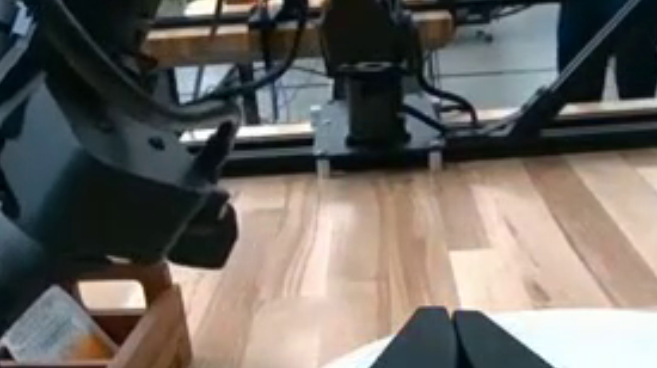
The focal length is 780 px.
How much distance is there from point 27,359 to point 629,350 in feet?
1.054

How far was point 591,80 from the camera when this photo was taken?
74.9 cm

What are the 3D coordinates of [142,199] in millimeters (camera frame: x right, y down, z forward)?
(-57, 5, 244)

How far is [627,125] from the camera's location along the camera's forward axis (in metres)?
0.756

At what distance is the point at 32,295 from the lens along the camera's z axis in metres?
0.289

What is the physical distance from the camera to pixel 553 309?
1.560ft

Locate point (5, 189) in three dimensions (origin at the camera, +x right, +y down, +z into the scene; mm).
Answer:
(-110, 2, 276)

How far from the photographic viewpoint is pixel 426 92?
0.802 metres

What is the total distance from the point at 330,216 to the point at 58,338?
0.285 metres

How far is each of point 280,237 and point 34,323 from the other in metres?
0.244

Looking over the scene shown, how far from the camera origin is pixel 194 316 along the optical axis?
0.522m

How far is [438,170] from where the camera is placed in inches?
28.91

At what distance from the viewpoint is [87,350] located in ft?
1.404

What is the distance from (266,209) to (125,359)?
30.7 centimetres

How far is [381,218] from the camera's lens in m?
0.642

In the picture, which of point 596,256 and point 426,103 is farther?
point 426,103

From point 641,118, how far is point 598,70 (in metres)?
0.073

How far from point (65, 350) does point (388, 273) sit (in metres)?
0.225

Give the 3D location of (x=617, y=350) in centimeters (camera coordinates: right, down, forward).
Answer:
(16.4, 9.4, 42.2)
